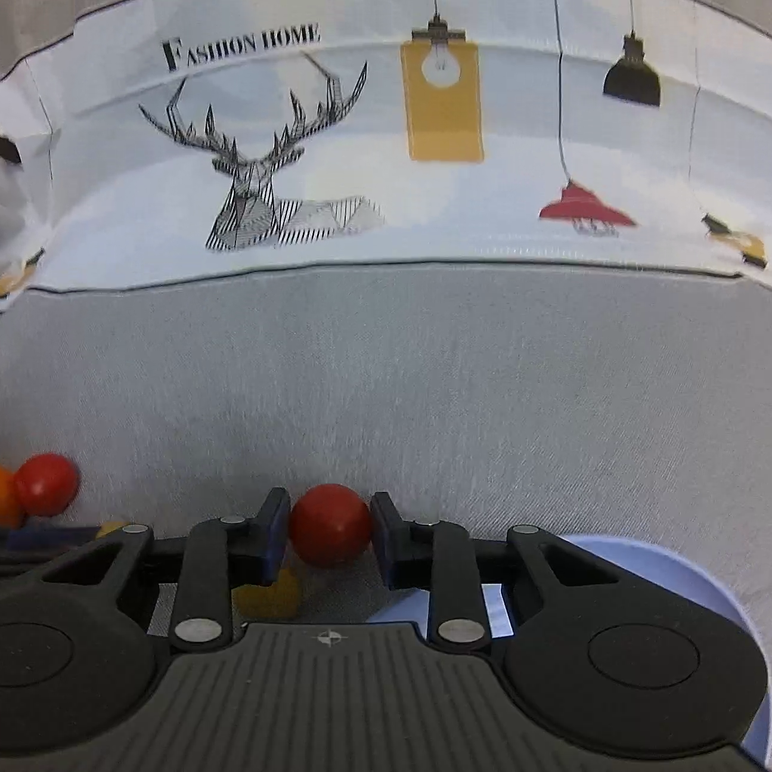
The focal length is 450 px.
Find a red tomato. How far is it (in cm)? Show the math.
Position in the image: (329, 523)
Endpoints: (314, 487), (344, 562)
Span in pixels = sqrt((344 - 314)^2 + (562 - 487)^2) = 81 px
Actual span ≈ 2.5 cm
Depth = focal length * actual span / span in pixels = 450 * 2.5 / 81 = 13.9 cm
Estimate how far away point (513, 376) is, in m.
0.200
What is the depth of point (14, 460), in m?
0.207
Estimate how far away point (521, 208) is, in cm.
27.0
